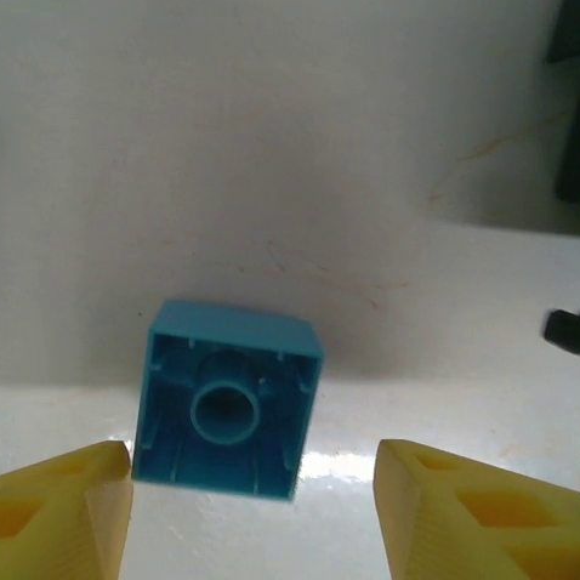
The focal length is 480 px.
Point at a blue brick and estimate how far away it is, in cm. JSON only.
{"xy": [232, 374], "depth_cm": 8.7}
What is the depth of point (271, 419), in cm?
9.4
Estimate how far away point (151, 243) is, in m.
0.103
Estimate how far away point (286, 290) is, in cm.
10.5
